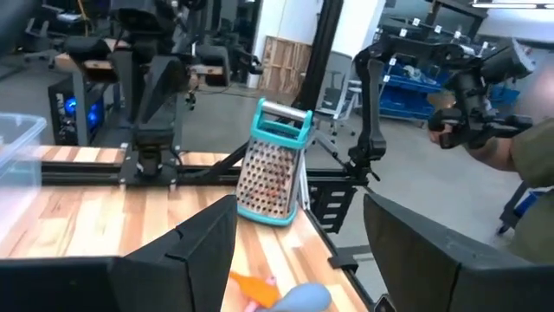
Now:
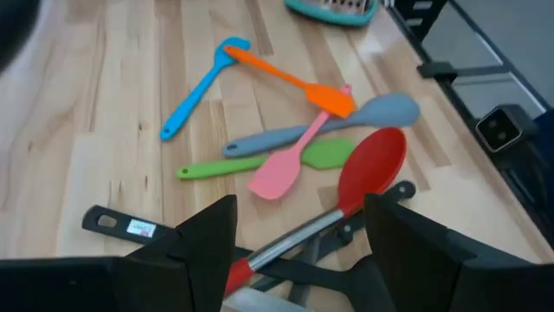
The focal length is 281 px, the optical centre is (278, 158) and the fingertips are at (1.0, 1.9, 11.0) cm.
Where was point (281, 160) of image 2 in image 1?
out of view
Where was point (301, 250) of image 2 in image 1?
out of view
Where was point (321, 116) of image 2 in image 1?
[251, 305]
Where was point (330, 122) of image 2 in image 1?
[258, 311]
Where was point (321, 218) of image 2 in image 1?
out of view
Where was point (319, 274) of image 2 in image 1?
out of view
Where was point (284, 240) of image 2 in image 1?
out of view
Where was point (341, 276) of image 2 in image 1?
out of view
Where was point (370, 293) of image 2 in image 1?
out of view
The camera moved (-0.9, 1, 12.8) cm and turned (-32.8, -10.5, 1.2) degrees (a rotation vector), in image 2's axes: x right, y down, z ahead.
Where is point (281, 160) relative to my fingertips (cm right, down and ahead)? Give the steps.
Match in image 1: out of view, so can't triangulate
Estimated depth: about 31.4 cm
Right of the camera = (x - centre x) * depth / focal length = (281 - 278) * 31.4 / 281 = 0.3 cm
Down from the camera = (y - centre y) * depth / focal length = (160 - 158) * 31.4 / 281 = 0.2 cm
Offset = (right, down, depth) - fingertips = (0.3, 0.2, 31.4) - (1.0, 1.9, 11.0) = (-0.7, -1.7, 20.4) cm
Between the fingers? no
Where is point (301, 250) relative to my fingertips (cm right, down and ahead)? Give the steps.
Match in image 1: out of view, so can't triangulate
Estimated depth: about 27.8 cm
Right of the camera = (x - centre x) * depth / focal length = (301 - 278) * 27.8 / 281 = 2.3 cm
Down from the camera = (y - centre y) * depth / focal length = (250 - 158) * 27.8 / 281 = 9.1 cm
Offset = (right, down, depth) - fingertips = (2.3, 9.1, 27.8) - (1.0, 1.9, 11.0) = (1.3, 7.2, 16.8) cm
Between the fingers? no
